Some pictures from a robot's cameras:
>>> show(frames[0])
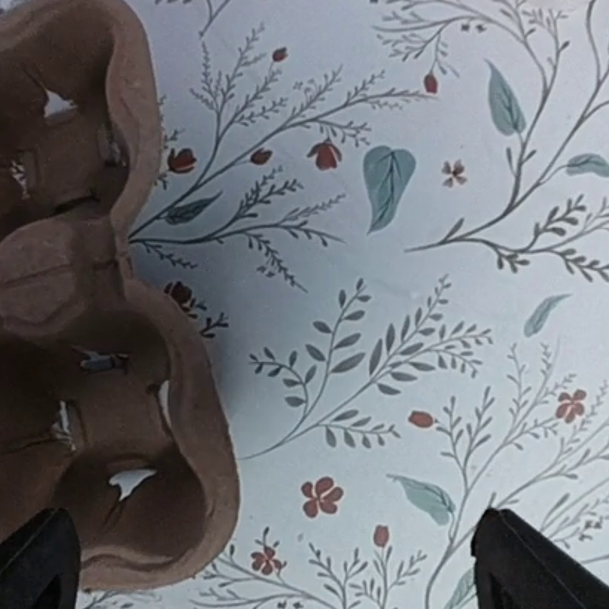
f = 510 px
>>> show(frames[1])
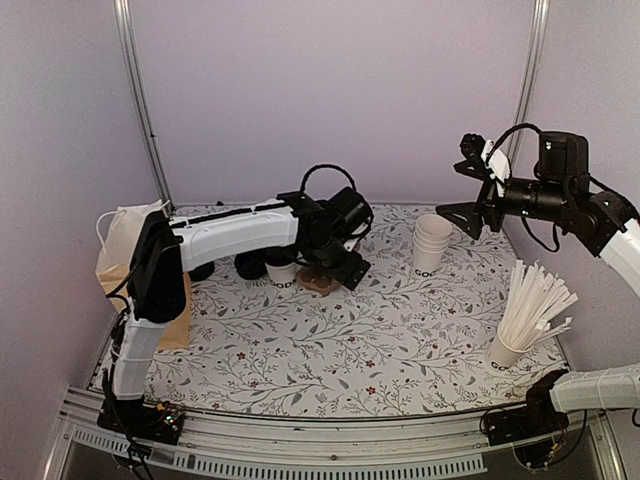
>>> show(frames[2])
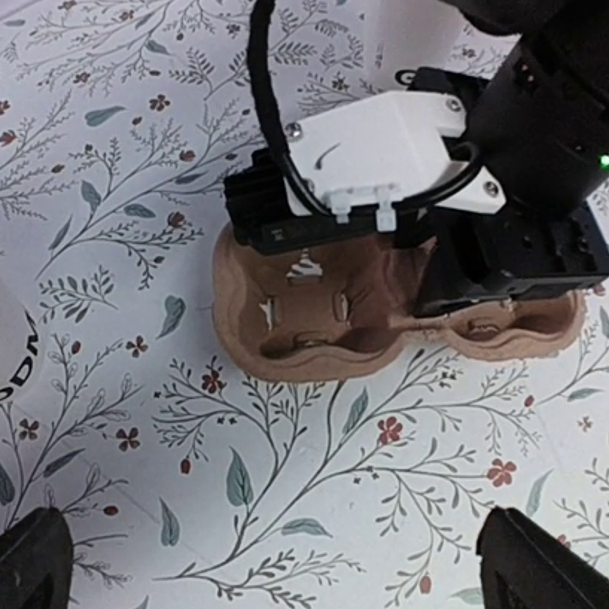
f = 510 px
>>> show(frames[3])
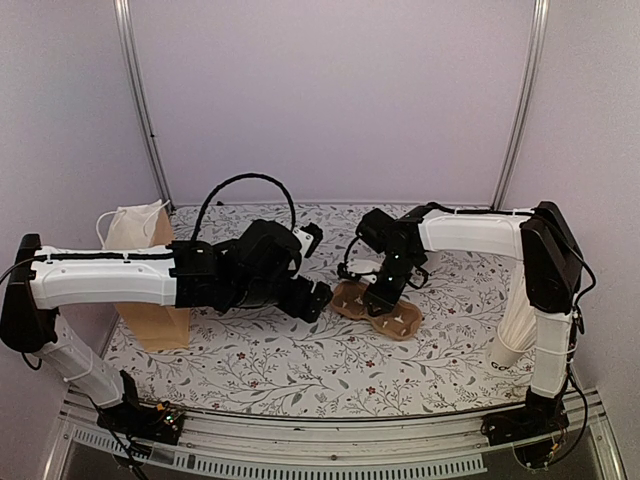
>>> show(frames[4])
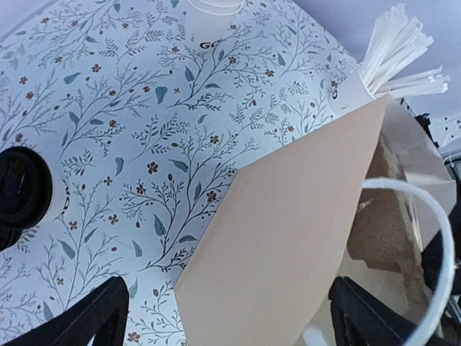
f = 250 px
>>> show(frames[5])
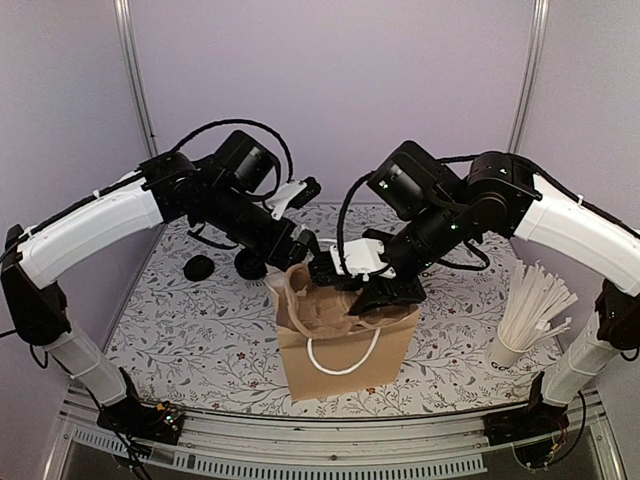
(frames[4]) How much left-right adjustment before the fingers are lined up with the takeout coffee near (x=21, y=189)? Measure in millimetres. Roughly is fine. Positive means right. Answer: -204
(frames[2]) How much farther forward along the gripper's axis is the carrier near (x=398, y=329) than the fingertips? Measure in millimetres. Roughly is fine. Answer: 162
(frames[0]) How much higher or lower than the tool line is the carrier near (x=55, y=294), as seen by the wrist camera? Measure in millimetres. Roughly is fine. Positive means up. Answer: 20
